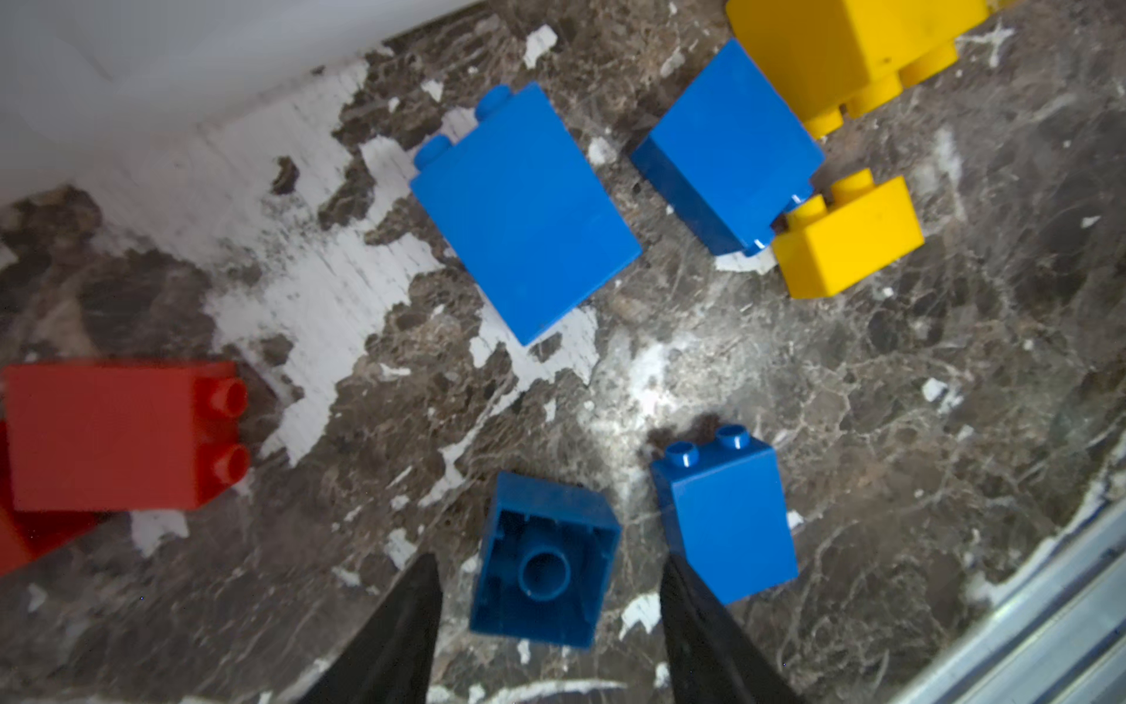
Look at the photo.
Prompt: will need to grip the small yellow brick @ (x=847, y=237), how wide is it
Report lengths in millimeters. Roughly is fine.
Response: Approximately 21 mm.

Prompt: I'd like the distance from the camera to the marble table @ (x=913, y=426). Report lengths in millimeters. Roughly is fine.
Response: Close to 133 mm.

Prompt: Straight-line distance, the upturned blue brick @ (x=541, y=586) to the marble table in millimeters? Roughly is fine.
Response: ~133 mm

